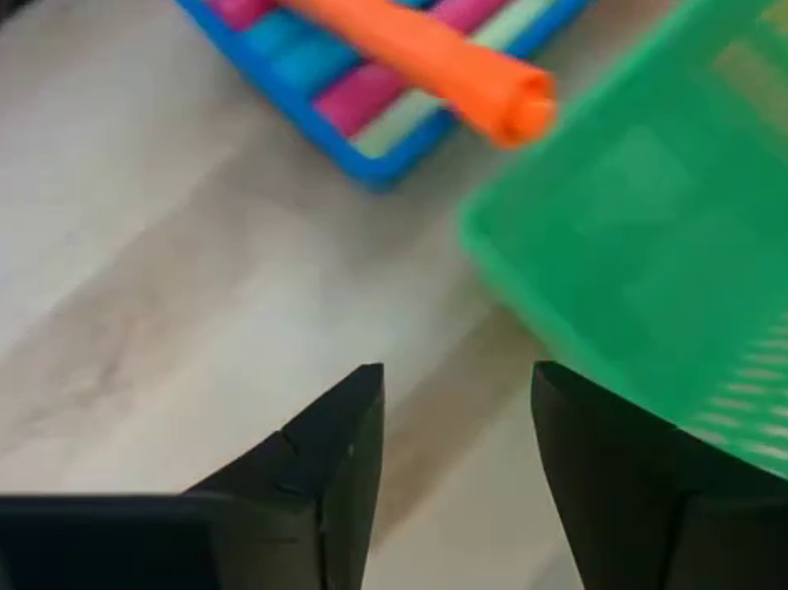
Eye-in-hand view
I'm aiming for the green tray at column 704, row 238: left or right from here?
right
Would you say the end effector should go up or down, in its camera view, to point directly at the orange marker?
up
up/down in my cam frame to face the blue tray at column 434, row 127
up
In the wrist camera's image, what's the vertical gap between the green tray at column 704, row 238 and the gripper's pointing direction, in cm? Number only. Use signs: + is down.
-0.7
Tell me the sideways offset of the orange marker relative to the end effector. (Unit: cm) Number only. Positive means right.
0.8
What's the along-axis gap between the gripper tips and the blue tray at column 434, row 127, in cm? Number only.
6.7
